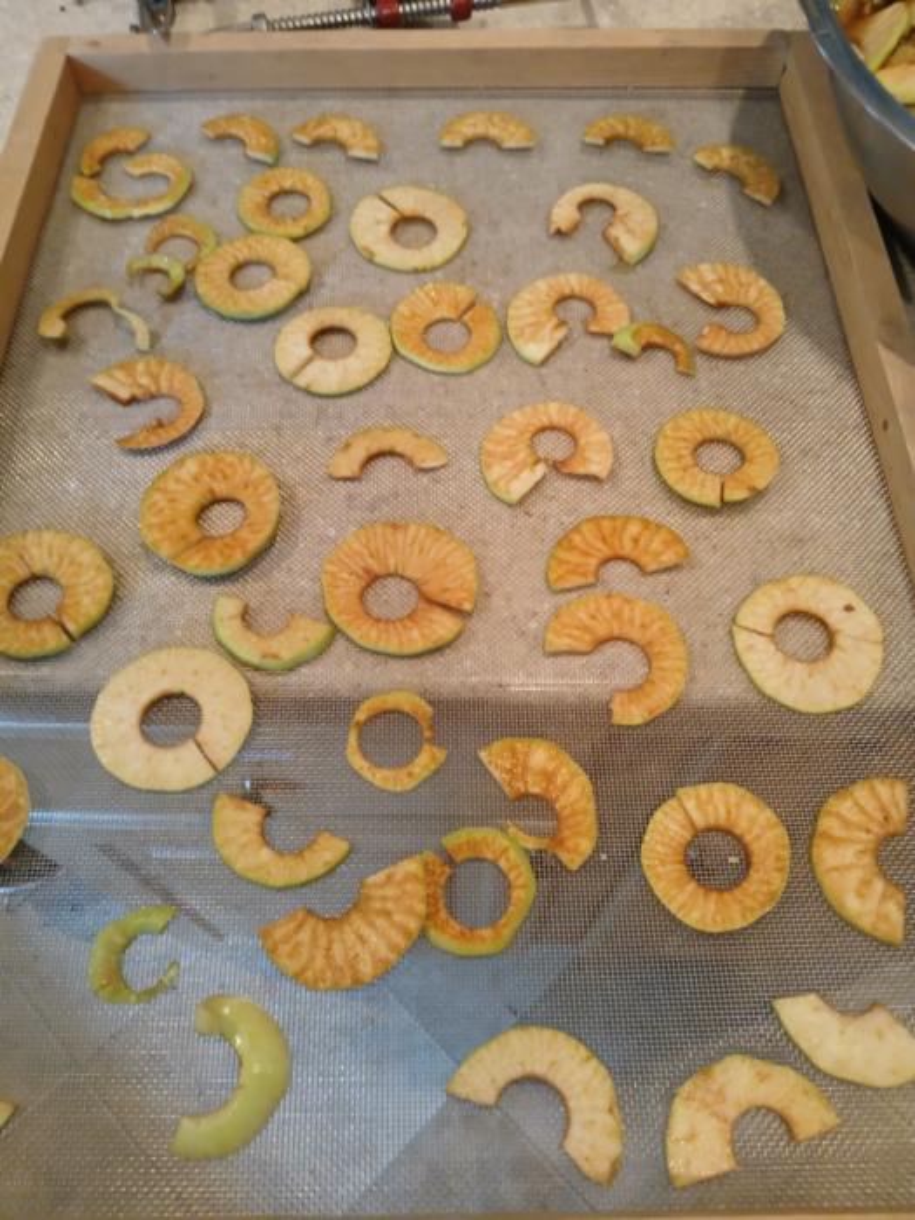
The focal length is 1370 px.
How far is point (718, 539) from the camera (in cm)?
65.2
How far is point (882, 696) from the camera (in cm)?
60.8
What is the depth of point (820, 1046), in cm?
53.5
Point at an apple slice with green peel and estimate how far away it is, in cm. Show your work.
Location: (560, 1076)
Edge pixels: (483, 1043), (621, 1140)
Apparent size = √((621 - 483)² + (1140 - 1043)²) = 169 px
Actual size ≈ 6.5 cm
Distance from the camera = focal length · actual size / apparent size = 1370 · 6.5 / 169 = 52.7 cm
